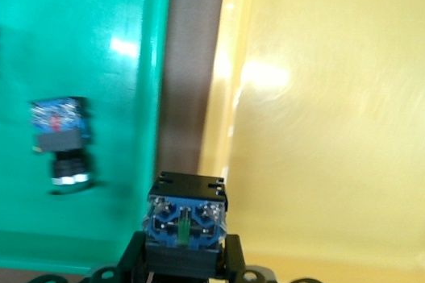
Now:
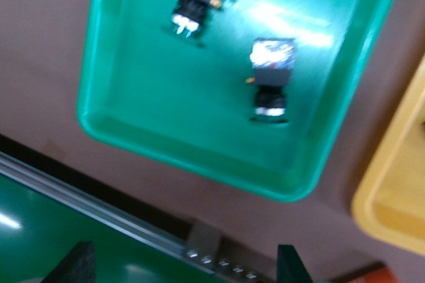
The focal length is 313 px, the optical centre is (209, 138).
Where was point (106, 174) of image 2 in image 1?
out of view
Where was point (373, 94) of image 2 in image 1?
[184, 137]
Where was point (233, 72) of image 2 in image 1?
[29, 140]
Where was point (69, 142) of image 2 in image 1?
out of view
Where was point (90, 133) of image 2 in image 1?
out of view
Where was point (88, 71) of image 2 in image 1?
out of view
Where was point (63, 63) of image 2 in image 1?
out of view
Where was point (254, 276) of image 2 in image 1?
out of view
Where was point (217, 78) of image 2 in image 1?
[13, 149]
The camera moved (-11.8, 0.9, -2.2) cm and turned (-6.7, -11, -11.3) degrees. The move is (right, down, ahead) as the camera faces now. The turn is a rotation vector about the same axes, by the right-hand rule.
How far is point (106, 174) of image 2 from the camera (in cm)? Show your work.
Same point in image 1: out of view, so can't triangulate
Depth by eye ≈ 36.5 cm
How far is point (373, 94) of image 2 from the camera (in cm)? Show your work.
Same point in image 1: (184, 137)
Lens distortion: small
With the camera's turn undone = (184, 137) rotated by (6.7, 11, 11.3) degrees = (248, 101)
Shift in x = 248 - 373 = -125 px
Pixels from centre = 248 - 209 = 39 px
Depth = (focal length · move right - pixels from centre · move ahead) / shift = (313 · (-11.8) - 39 · (-2.2)) / (-125) = (-3693.4 - (-85.8)) / (-125) = -3607.6 / (-125) = 28.9 cm
